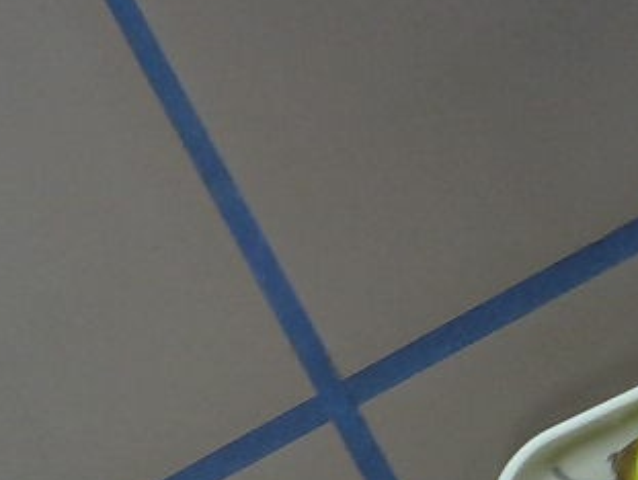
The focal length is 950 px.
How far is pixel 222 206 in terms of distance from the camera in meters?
0.333

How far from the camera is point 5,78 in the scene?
36.1 cm

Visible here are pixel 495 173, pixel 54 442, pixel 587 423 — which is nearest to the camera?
pixel 587 423

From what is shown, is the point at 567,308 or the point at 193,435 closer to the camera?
the point at 567,308

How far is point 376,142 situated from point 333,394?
86 mm

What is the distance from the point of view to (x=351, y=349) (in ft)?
1.033

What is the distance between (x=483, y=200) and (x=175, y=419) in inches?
5.02

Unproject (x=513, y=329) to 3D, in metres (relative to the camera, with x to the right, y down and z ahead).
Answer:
(0.062, 0.028, 0.304)

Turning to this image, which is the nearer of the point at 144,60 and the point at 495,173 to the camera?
the point at 495,173

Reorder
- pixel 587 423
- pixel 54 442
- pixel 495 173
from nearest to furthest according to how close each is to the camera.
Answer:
1. pixel 587 423
2. pixel 495 173
3. pixel 54 442

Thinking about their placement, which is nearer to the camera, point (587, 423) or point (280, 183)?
point (587, 423)

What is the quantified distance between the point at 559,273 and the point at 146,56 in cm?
16.4

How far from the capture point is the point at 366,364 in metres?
0.313

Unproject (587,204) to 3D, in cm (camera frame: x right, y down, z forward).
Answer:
(8.5, -1.1, 30.5)

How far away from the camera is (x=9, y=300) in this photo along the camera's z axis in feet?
1.136

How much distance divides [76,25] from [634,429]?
0.788ft

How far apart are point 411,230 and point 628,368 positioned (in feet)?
0.265

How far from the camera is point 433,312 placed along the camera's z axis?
310 millimetres

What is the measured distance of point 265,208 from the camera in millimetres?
329

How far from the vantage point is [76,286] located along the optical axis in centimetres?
34.1

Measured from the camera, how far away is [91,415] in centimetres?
33.2

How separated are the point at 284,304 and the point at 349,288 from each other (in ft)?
0.076

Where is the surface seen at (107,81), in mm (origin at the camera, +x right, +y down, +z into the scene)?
(-77, -58, 351)
